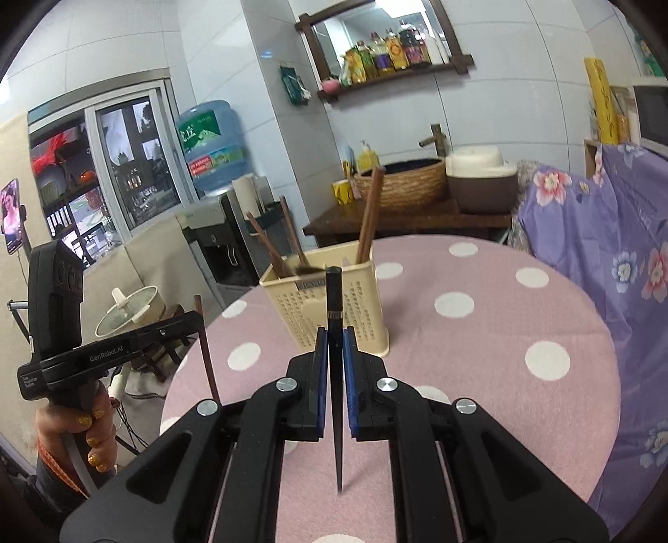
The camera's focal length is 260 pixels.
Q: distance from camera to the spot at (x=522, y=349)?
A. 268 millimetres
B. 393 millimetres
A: A.
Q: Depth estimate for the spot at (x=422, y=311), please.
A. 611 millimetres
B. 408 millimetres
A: B.
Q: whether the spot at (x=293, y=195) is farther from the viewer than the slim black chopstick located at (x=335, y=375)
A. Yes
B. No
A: A.
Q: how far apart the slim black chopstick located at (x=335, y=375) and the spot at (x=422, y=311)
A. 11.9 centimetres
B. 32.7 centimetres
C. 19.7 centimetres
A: B.
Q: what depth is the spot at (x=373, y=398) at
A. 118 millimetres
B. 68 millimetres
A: B.
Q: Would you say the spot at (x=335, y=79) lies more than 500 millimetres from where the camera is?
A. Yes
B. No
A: A.
